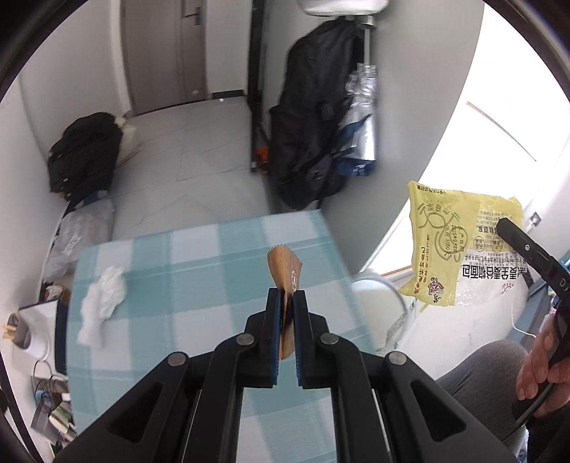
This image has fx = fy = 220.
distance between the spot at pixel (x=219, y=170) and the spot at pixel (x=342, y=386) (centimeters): 117
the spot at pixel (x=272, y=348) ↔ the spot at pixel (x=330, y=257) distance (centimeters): 25
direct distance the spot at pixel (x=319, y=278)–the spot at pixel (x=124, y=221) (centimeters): 98
